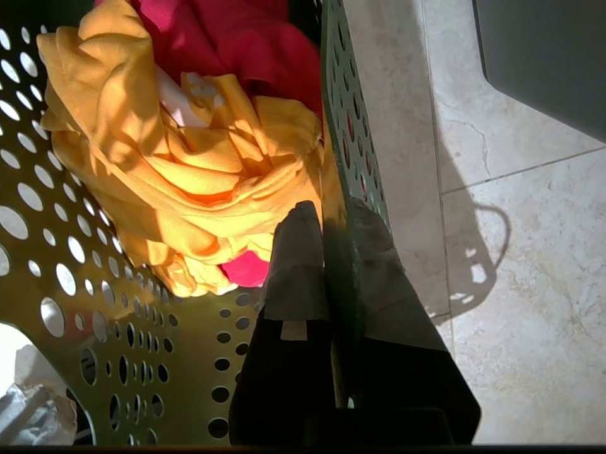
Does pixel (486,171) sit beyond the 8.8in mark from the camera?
yes
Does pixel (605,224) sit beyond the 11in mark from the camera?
yes
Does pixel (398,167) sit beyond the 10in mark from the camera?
yes
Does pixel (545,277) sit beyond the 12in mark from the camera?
yes
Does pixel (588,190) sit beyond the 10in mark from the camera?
yes
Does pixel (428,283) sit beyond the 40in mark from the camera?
no
